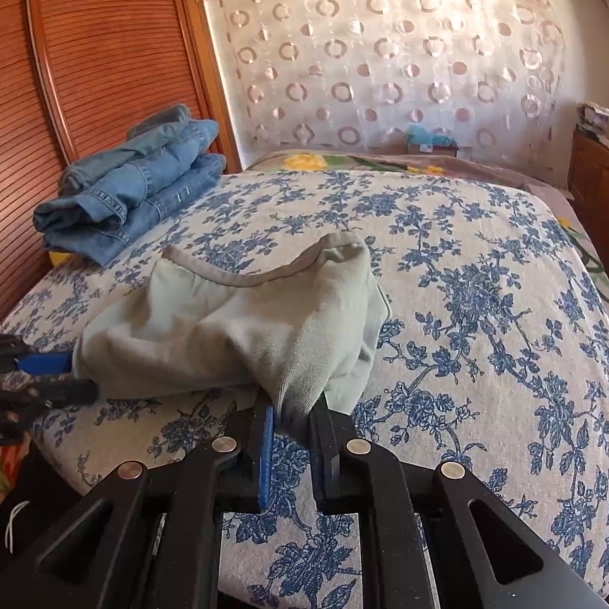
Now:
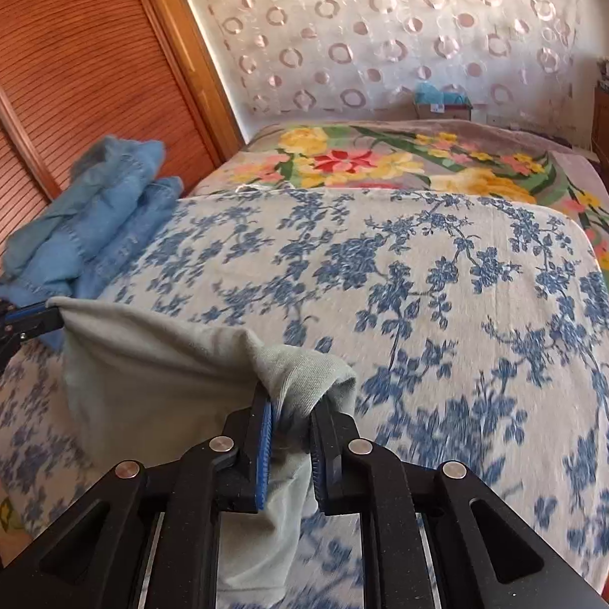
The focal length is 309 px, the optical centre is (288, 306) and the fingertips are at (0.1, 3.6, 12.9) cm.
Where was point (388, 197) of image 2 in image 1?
[400, 176]
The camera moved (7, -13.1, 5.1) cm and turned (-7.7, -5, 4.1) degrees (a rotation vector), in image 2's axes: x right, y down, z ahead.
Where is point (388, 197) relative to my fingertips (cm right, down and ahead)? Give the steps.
In image 1: (400, 176)
Lens distortion: too large to triangulate
Depth ≈ 29.2 cm
Right of the camera ≈ 10.4 cm
Down from the camera ≈ -11.2 cm
From the fingertips = (right, down, depth) - fingertips = (10.4, -11.2, 29.2) - (0.1, 3.6, 12.9) = (10.3, -14.8, 16.3) cm
Is that point where the fingertips would close? no
